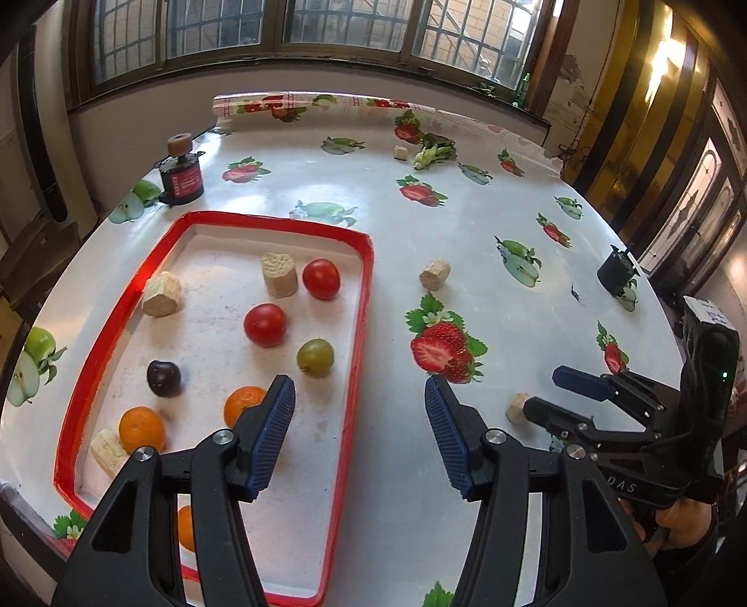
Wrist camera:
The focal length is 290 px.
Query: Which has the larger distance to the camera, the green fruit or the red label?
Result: The red label.
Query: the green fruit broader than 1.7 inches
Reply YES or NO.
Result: NO.
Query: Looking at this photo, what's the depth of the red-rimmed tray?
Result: ~8.2 inches.
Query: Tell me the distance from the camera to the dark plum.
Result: ~6.3 inches.
